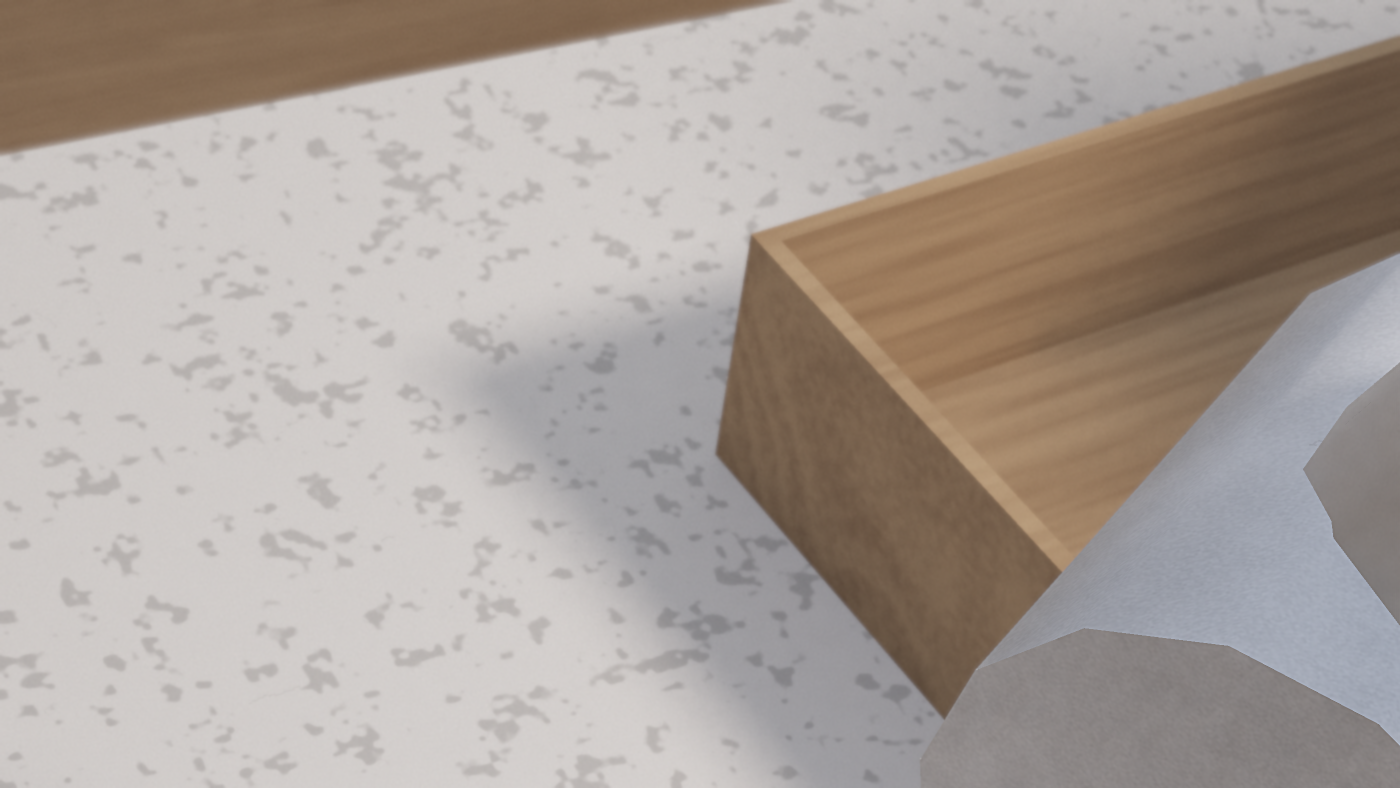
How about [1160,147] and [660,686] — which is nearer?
[660,686]

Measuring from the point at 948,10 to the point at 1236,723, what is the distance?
1.576ft

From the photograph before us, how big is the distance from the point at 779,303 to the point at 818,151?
0.422 ft

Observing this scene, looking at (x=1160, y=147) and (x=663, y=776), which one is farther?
(x=1160, y=147)

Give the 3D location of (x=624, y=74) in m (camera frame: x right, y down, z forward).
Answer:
(-0.017, -0.074, 0.935)

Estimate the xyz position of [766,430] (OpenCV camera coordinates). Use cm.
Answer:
(1.3, 0.7, 81.8)

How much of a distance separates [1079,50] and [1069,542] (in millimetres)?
176

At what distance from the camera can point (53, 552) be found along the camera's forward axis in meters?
0.80

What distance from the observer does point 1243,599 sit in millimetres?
510

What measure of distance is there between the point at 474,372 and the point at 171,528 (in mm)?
80

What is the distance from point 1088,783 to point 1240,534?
38mm

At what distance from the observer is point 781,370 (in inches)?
31.72

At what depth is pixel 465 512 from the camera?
0.82 metres

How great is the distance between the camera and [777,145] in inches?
36.27

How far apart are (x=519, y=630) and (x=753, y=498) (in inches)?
2.52

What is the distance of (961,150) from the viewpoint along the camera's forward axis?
928 mm

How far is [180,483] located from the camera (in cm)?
81.4

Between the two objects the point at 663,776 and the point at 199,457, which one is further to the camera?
the point at 199,457

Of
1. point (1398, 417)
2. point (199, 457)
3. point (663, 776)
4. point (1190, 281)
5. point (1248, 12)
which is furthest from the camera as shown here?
point (1248, 12)

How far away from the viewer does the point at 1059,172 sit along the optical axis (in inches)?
32.92

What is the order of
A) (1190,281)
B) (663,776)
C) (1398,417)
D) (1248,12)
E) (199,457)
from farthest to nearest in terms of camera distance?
1. (1248,12)
2. (1190,281)
3. (199,457)
4. (663,776)
5. (1398,417)

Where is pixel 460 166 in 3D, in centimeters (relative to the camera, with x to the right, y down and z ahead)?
(-5.3, -5.1, 90.2)

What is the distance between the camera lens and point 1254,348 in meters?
0.88
